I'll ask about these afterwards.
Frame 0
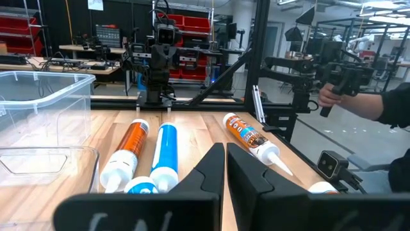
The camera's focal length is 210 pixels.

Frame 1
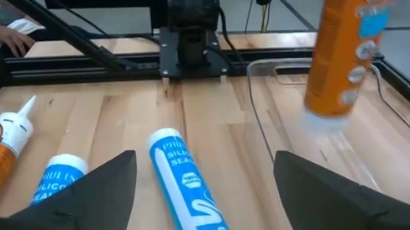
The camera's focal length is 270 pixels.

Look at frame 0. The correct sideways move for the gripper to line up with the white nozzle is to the right.
